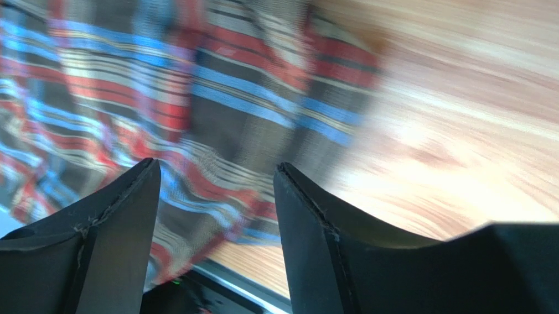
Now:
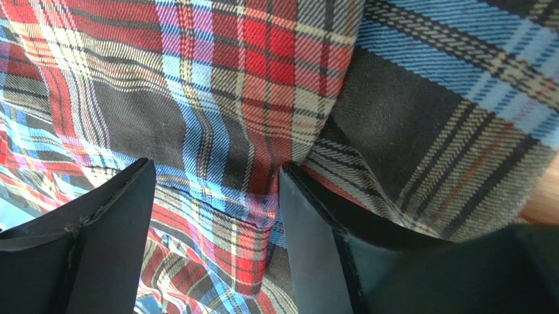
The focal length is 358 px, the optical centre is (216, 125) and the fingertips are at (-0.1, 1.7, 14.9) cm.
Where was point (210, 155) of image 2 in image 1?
[154, 14]
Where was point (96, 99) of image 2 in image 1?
out of view
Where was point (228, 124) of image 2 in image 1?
out of view
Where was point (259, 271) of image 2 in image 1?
[187, 118]
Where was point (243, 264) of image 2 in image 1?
[174, 111]
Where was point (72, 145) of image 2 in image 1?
[60, 29]
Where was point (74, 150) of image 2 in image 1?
[61, 33]
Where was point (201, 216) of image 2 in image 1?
[142, 78]
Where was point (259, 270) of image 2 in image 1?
[187, 116]
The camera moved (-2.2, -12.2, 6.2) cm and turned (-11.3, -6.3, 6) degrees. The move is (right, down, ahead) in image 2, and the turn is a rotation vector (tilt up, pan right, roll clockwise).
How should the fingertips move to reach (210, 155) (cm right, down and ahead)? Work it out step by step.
Same point in image 1: (154, 14)
Lens distortion: small
With the camera's turn undone = (154, 14) rotated by (11.3, 6.3, -6) degrees = (175, -61)
Shift in y = -61 − 155 = -216 px
Pixels from centre = -61 − 125 = -186 px
Depth = (focal length × move down − pixels from centre × move ahead) / shift = (358 × (-12.2) − (-186) × 6.2) / (-216) = (-4367.6 − (-1153.2)) / (-216) = -3214.4 / (-216) = 14.9 cm
Right of the camera = (x − centre x) × depth / focal length = (210 − 216) × 14.9 / 358 = -0.2 cm
Down from the camera = (y − centre y) × depth / focal length = (155 − 125) × 14.9 / 358 = 1.2 cm
From the fingertips = (right, down, depth) − fingertips = (-0.2, 1.2, 14.9) − (-0.1, 1.7, 14.9) = (-0.1, -0.5, 0.0) cm
Between the fingers? yes
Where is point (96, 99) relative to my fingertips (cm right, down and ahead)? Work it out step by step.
Same point in image 1: out of view, so can't triangulate
Depth ≈ 16.3 cm
Right of the camera = (x − centre x) × depth / focal length = (96 − 216) × 16.3 / 358 = -5.5 cm
Down from the camera = (y − centre y) × depth / focal length = (99 − 125) × 16.3 / 358 = -1.2 cm
From the fingertips = (right, down, depth) − fingertips = (-5.5, -1.2, 16.3) − (-0.1, 1.7, 14.9) = (-5.4, -2.9, 1.4) cm
Between the fingers? no
